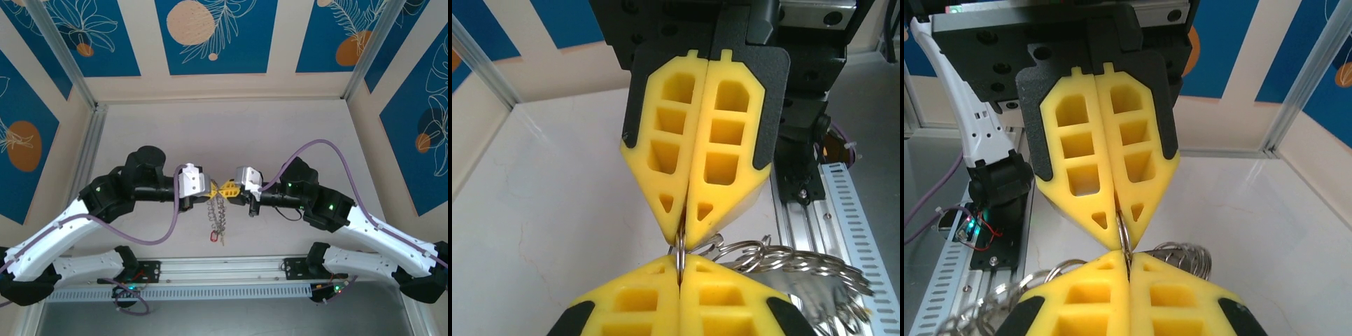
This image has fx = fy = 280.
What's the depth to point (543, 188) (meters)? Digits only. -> 0.600
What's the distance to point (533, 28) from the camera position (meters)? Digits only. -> 0.681
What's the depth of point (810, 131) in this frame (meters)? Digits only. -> 0.399
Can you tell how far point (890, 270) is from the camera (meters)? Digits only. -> 0.369
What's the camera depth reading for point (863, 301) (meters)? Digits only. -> 0.352
